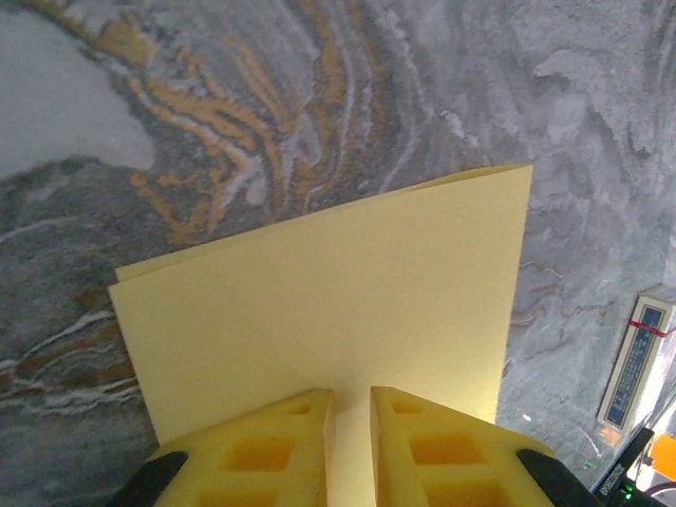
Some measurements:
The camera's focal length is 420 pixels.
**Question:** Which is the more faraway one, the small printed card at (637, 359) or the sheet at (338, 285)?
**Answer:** the small printed card

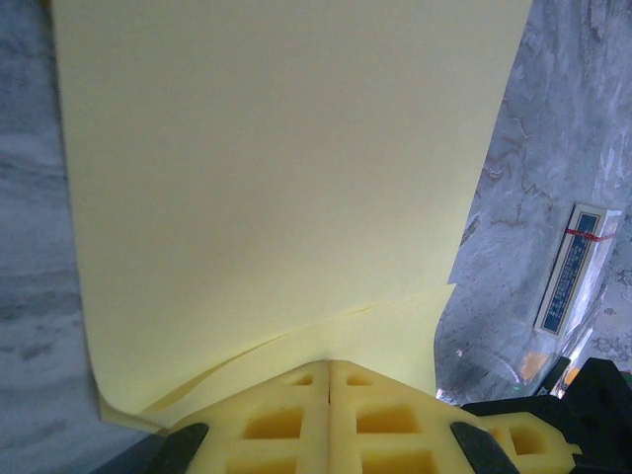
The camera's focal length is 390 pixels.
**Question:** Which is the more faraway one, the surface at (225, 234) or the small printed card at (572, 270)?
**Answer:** the small printed card at (572, 270)

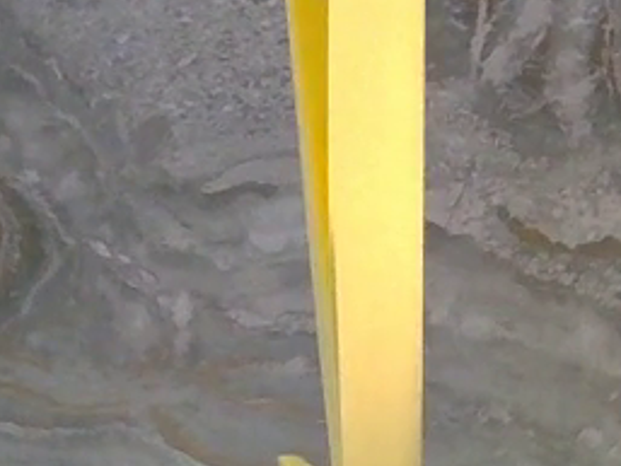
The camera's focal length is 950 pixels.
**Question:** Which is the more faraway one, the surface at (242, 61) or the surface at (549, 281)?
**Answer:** the surface at (242, 61)

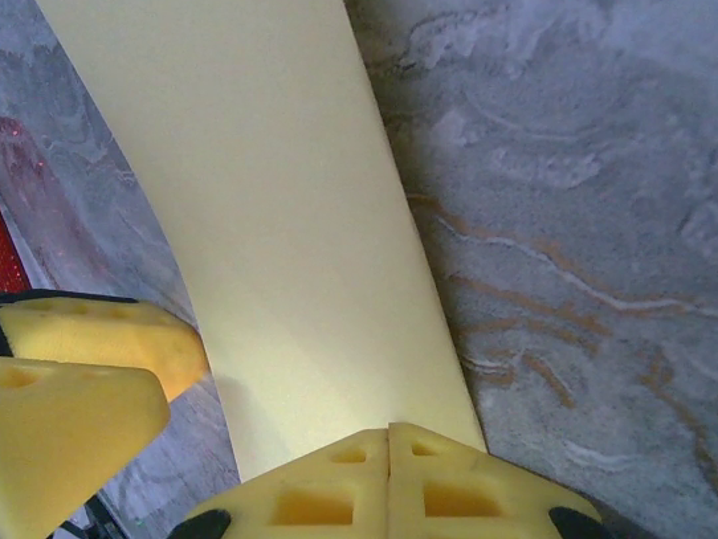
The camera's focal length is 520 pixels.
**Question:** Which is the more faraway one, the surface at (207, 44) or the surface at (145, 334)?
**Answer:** the surface at (145, 334)

